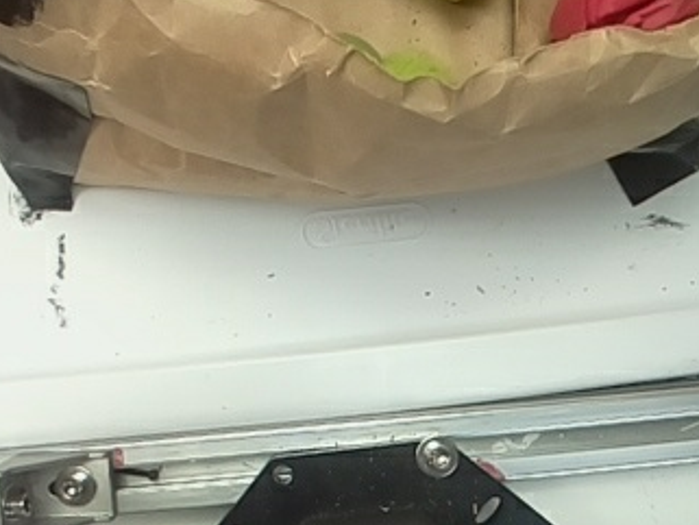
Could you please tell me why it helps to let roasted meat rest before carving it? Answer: Resting helps the meat hold on to its juices, so less runs out when it is carved.
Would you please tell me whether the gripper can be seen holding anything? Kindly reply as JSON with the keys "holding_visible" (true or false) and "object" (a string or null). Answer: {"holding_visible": false, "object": null}
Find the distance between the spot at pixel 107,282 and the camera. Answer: 10.5 in
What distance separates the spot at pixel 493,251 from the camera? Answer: 10.8 in
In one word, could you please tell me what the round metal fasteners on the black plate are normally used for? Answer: Fastening
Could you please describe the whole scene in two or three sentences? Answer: Crumpled brown paper with a bright green mark lies across the top of a white surface, with black patches on either side and something wrinkled and pinkish-red at the upper right. The white surface has a raised oval marking and scattered dark specks and smudges. Along the bottom runs a silvery metal rail, with a black plate and metal screws in front of it.
